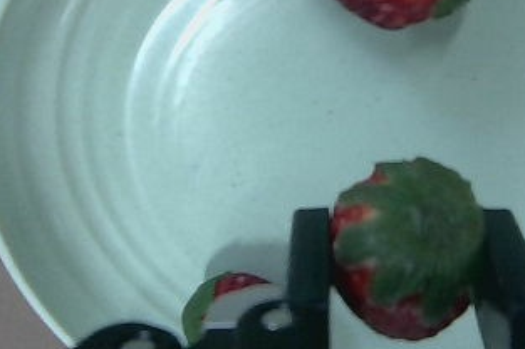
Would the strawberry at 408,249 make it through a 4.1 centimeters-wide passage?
yep

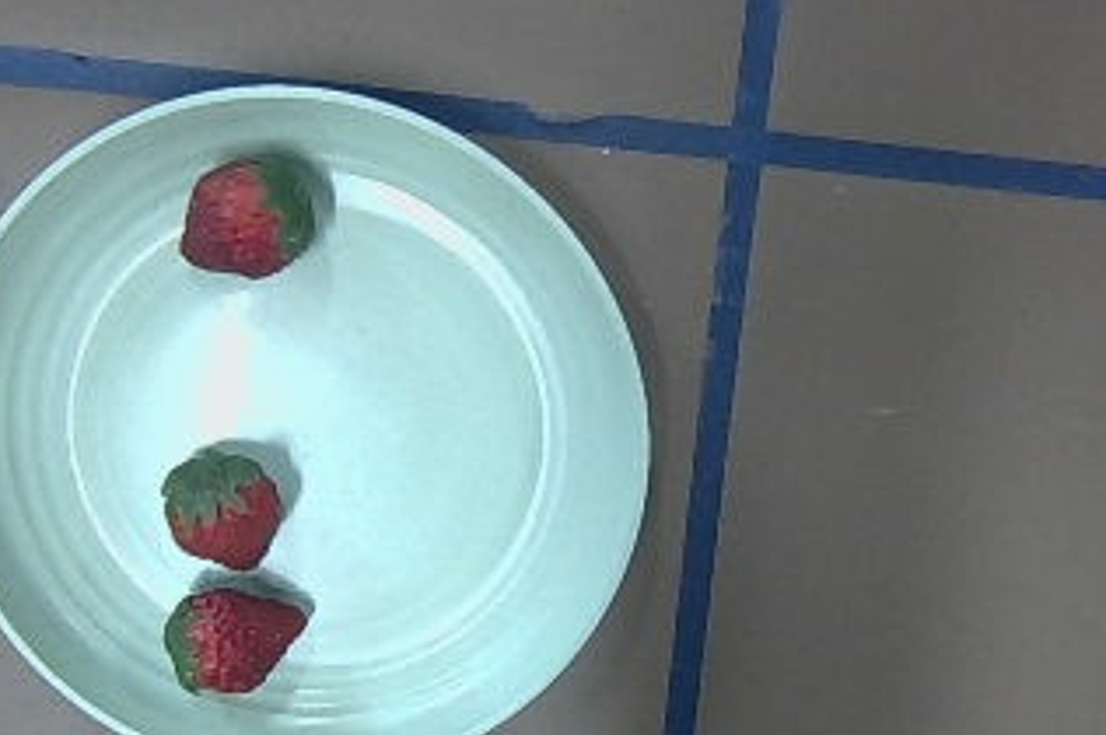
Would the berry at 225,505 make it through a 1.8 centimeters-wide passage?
nope

